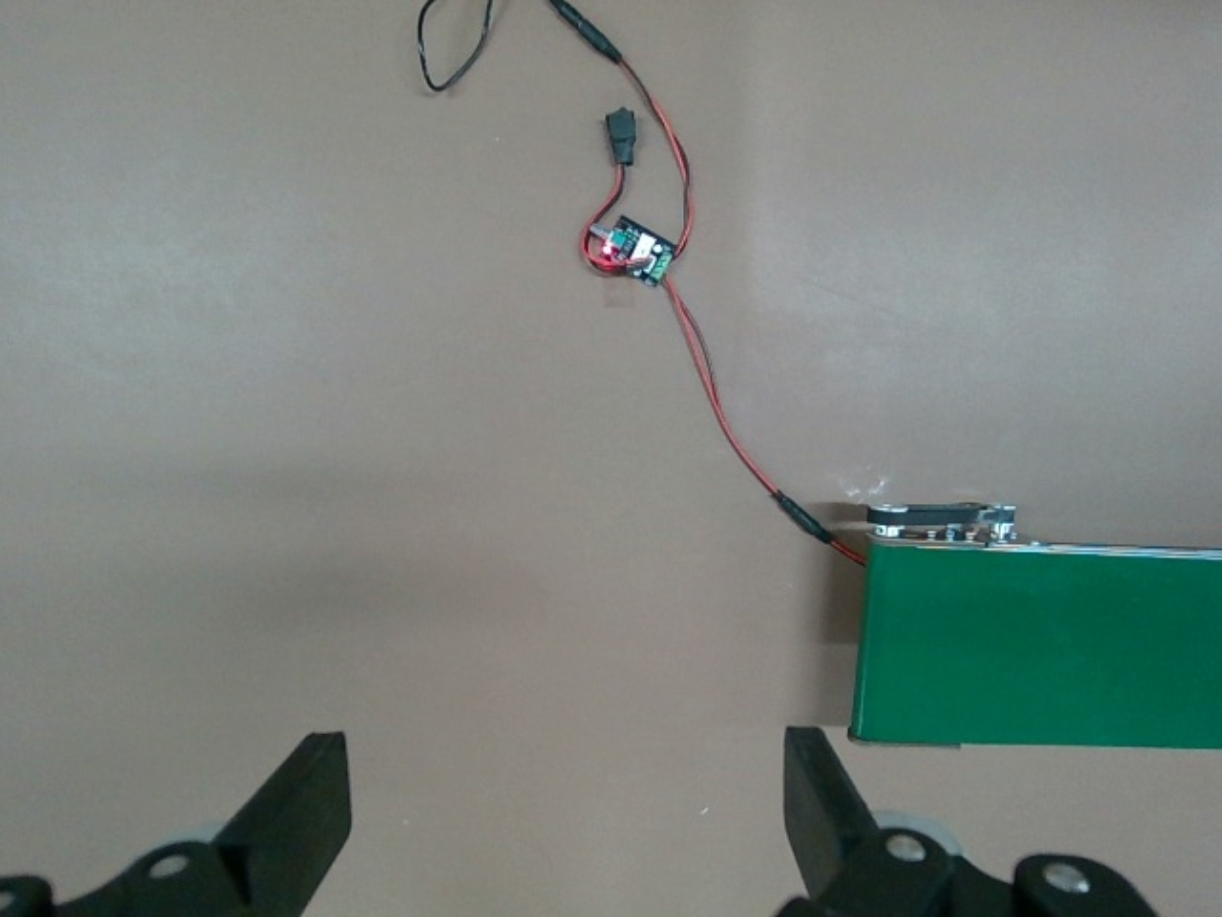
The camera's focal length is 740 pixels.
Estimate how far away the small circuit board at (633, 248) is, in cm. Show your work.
Physical size ~ 4.9 cm
Edges: (610, 234), (667, 269)
Size in the image = sqrt((667 - 610)**2 + (269 - 234)**2) = 67 px
Depth = focal length * physical size / size in the image = 740 * 4.9 / 67 = 54.1 cm
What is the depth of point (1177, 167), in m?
0.565
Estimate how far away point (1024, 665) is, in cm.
54.1
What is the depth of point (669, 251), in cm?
55.3
